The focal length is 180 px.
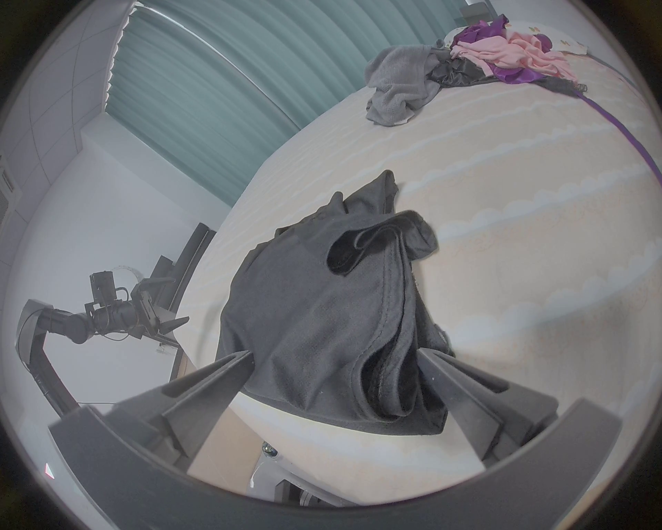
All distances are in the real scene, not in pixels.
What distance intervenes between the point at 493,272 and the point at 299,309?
0.510 ft

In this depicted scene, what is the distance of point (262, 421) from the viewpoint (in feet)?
0.466

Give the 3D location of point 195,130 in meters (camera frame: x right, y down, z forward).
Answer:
(-1.460, -1.449, 1.336)

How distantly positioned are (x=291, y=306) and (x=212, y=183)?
8.759 feet

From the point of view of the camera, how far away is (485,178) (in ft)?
0.391

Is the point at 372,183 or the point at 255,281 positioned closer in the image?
the point at 372,183

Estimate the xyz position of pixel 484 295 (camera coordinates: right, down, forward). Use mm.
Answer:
(96, 19, 89)

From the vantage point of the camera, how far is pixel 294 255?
194 millimetres

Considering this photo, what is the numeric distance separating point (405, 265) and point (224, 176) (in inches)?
99.07

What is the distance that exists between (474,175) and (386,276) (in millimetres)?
131

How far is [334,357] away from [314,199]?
0.840ft

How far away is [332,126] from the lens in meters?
0.543

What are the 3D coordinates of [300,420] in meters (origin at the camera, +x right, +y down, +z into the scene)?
(-0.025, 0.129, 0.118)

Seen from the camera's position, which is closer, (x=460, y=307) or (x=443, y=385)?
(x=443, y=385)

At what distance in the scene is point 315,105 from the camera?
115.3 centimetres

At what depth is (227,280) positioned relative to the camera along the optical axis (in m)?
0.398

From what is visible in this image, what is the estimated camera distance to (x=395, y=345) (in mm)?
93

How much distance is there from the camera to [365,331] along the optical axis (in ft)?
0.383

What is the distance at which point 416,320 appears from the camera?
106 millimetres

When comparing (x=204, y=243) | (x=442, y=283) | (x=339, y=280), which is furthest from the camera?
(x=204, y=243)

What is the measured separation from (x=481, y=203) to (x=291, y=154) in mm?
809

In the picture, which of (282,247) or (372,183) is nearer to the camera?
(372,183)

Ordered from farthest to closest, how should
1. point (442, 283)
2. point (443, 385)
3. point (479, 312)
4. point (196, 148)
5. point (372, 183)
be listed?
point (196, 148), point (372, 183), point (442, 283), point (479, 312), point (443, 385)
